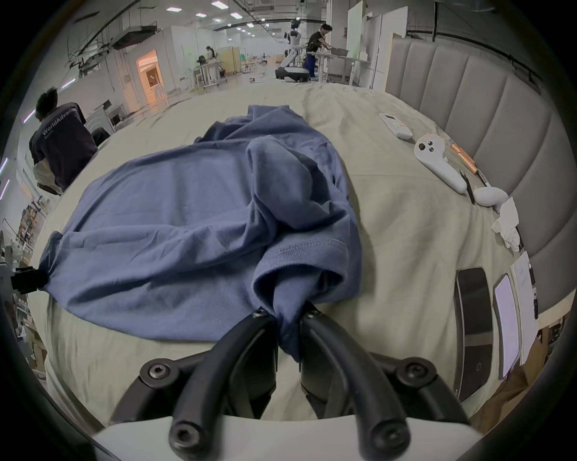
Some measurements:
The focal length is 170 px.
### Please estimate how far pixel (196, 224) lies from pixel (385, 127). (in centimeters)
42.2

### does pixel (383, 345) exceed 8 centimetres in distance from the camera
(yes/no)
yes

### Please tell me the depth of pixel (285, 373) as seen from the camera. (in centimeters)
9.8

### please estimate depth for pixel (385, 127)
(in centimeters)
30.8

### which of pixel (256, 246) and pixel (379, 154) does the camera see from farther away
pixel (379, 154)

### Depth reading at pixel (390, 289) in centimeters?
13.0

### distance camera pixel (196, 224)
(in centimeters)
16.6

